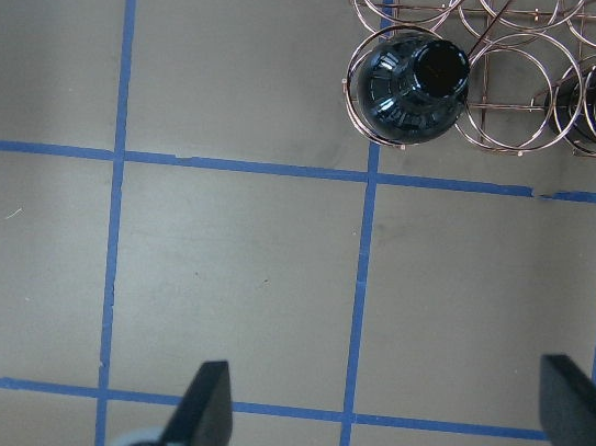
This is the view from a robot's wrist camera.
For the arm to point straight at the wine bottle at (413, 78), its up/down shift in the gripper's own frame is 3.9 inches up.
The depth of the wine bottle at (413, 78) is 9.1 inches.
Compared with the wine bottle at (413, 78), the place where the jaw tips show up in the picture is lower.
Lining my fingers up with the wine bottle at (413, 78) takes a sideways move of 0.8 inches right.
